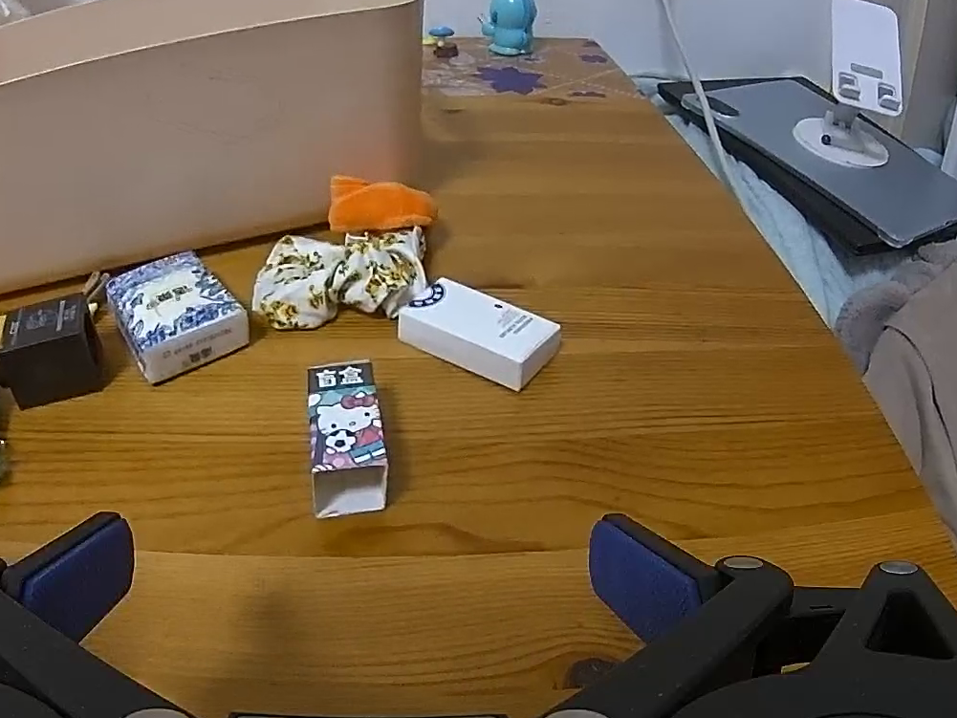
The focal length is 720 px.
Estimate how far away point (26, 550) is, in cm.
21.7
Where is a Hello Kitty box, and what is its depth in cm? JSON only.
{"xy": [345, 440], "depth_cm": 22.1}
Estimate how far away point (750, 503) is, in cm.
21.6
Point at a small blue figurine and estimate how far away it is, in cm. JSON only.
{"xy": [511, 19], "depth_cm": 58.9}
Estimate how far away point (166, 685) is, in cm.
18.0
